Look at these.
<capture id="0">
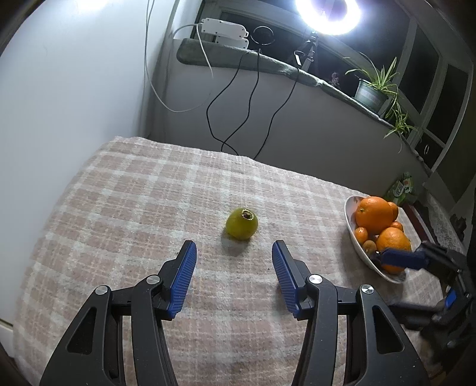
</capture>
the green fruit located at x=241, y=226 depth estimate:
18.3 cm.
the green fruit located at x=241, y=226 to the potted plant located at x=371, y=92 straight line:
76.3 cm.
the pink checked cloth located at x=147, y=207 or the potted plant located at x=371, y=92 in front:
The pink checked cloth.
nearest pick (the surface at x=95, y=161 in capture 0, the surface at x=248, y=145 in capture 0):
The surface at x=95, y=161 in capture 0.
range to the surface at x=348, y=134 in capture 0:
56.2 cm.
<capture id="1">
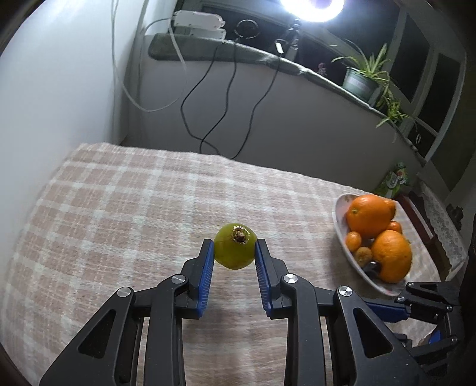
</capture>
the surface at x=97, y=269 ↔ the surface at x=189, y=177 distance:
15.6 cm.
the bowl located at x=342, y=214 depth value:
22.9 cm.
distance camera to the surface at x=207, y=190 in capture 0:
23.3 cm.
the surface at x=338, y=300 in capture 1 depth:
6.0 cm.
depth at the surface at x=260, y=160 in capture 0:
64.3 cm.
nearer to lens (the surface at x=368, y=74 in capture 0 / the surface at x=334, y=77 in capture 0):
The surface at x=368, y=74 in capture 0.
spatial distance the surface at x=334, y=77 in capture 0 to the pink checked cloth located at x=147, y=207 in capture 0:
141.2 cm.
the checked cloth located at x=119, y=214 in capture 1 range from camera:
16.2 cm.
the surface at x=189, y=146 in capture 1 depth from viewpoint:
52.7 cm.
